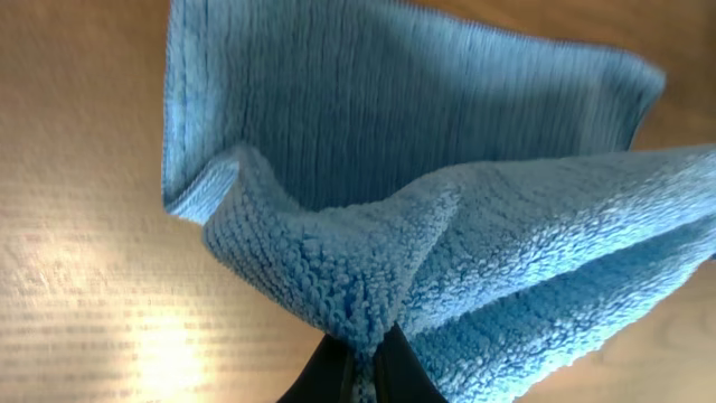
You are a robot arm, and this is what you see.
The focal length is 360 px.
### The spot at pixel (177, 354) is less than 9 centimetres from camera, true?
No.

### Is the spot at pixel (338, 292) nearer to the camera than the spot at pixel (511, 130), or the other way round? Answer in a sentence.
The spot at pixel (338, 292) is closer to the camera.

### In this image, which is closer: the spot at pixel (387, 141) or the spot at pixel (8, 225)? Answer in a sentence.
I'd say the spot at pixel (8, 225).

### Please tell me the depth of the spot at pixel (55, 302) as seen from the camera. I need it in cm. Tell me briefly.
15.0 centimetres or so.

### Quick one: depth of the spot at pixel (392, 112), in cm? Tell me briefly.
Around 18.9 centimetres.

